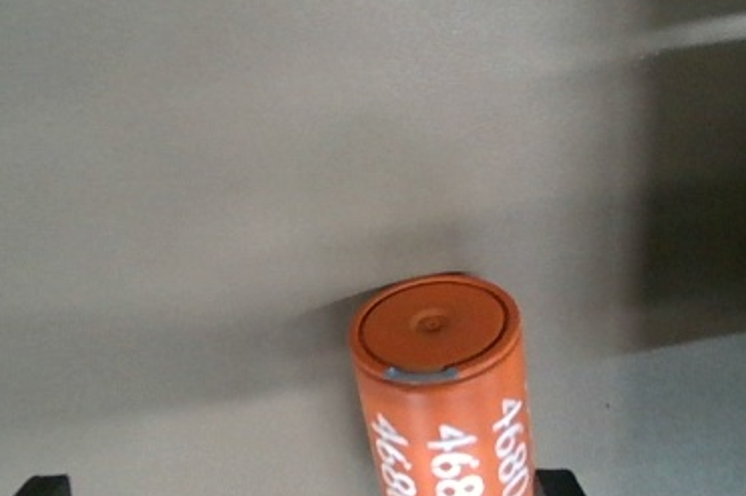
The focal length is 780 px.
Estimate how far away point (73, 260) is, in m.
0.21
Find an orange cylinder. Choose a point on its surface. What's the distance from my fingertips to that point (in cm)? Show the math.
Where the fingertips would meet: pixel (307, 489), depth ≈ 16.4 cm
Orange cylinder: pixel (449, 430), depth ≈ 19.3 cm
Ahead = object depth − fingertip depth = 19.3 − 16.4 = 2.9 cm
Right of the fingertips ≈ 3.3 cm
Down from the fingertips ≈ -0.4 cm
Total distance = √(ahead² + right² + down²) = √(2.9² + 3.3² + (-0.4)²) = 4.4 cm
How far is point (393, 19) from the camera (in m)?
0.19
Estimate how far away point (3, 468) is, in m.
0.23
